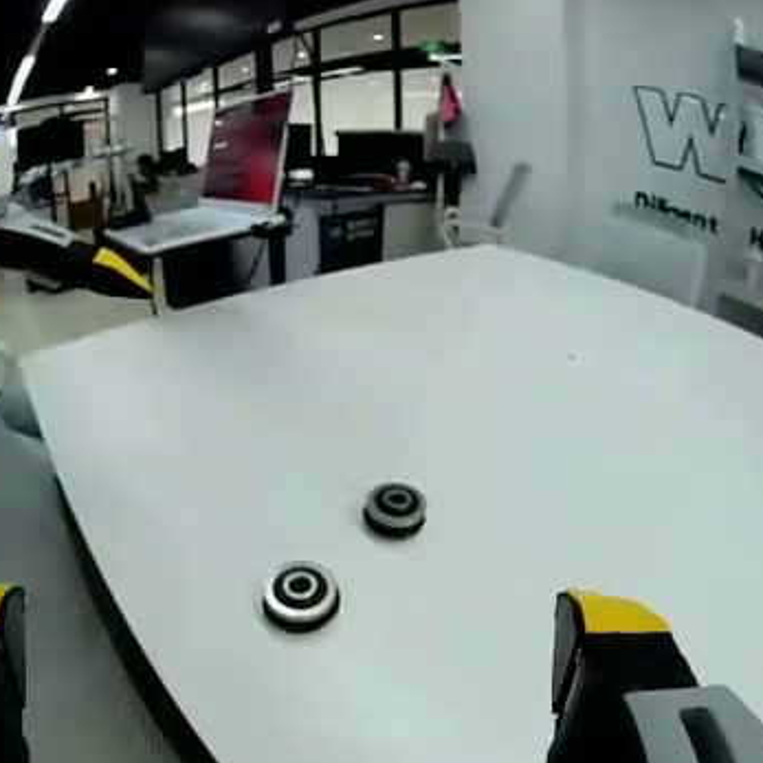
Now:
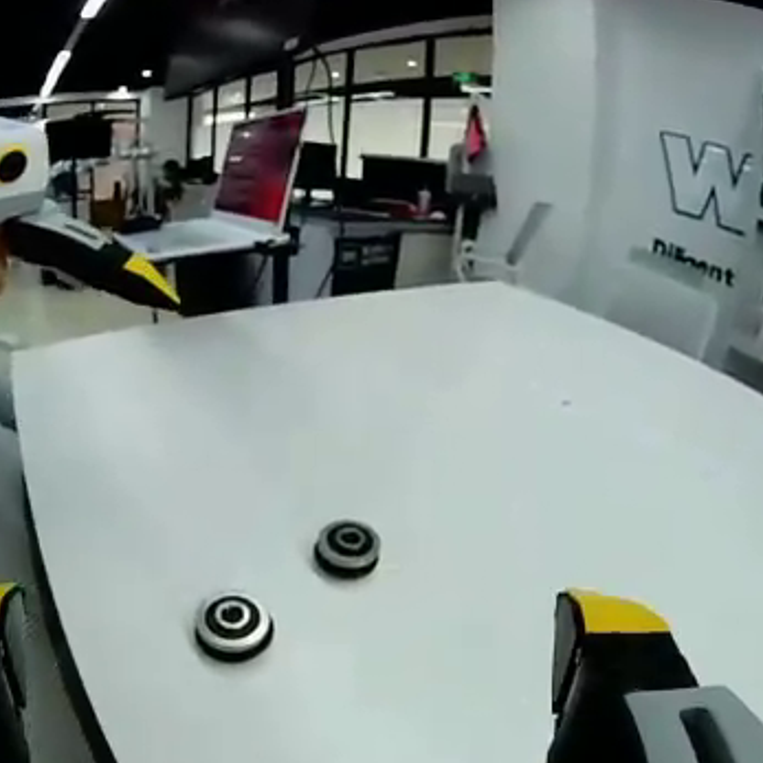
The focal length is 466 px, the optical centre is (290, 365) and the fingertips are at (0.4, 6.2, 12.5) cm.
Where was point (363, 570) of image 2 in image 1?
[412, 529]
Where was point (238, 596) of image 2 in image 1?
[304, 567]
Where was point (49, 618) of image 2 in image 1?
[104, 609]
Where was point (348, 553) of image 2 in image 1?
[396, 513]
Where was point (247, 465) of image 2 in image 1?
[279, 441]
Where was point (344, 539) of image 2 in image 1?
[392, 500]
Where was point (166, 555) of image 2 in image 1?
[217, 536]
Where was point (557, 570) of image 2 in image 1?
[589, 521]
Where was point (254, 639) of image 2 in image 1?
[323, 608]
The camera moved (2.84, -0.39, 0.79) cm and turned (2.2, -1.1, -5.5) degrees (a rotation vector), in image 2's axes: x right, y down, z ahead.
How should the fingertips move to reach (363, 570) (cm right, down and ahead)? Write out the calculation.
In image 1: (412, 529)
Lens distortion: significant, but it mostly cancels in the depth
Without the rotation = (412, 529) rotated by (-2.2, 1.1, 5.5) degrees = (406, 562)
Parallax in x = 406 - 363 = 43 px
Pixels from centre = 406 - 290 = 116 px
Depth = (focal length * move right - pixels from centre * move ahead) / parallax = (466 * 2.84 - 116 * 0.79) / 43 = (1323.44 - 91.64) / 43 = 1231.8 / 43 = 28.6 cm
Right of the camera ~ 4.9 cm
Down from the camera ~ 13.6 cm
Offset = (right, down, depth) - fingertips = (4.9, 13.6, 28.6) - (0.4, 6.2, 12.5) = (4.5, 7.4, 16.1) cm
Is that point where the fingertips would close? no
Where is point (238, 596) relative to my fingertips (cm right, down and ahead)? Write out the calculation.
In image 1: (304, 567)
Lens distortion: too large to triangulate
Depth by eye ~ 24.3 cm
Right of the camera ~ -3.0 cm
Down from the camera ~ 13.3 cm
Offset = (right, down, depth) - fingertips = (-3.0, 13.3, 24.3) - (0.4, 6.2, 12.5) = (-3.4, 7.1, 11.8) cm
Is that point where the fingertips would close? no
